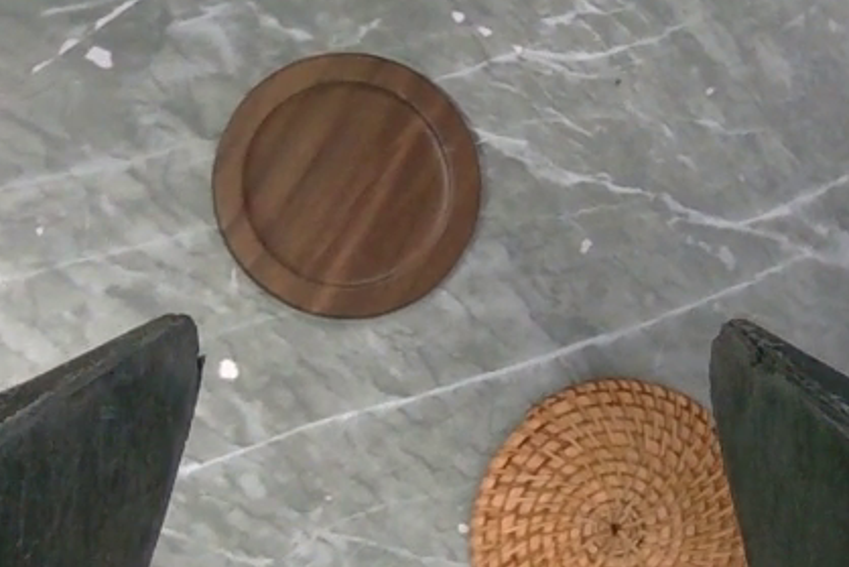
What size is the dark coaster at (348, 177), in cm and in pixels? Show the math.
Physical span ≈ 8.9 cm
Edge pixels: (214, 185), (480, 185)
Apparent span = 480 - 214 = 266 px
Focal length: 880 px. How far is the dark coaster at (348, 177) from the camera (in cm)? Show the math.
Distance from the camera = focal length * physical span / apparent span = 880 * 8.9 / 266 = 29.4 cm
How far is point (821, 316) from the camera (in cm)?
33.4
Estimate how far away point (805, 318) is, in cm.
33.3
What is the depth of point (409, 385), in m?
0.306
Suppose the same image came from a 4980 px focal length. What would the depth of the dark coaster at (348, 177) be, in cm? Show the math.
Distance from the camera = focal length * physical span / apparent span = 4980 * 8.9 / 266 = 166.6 cm
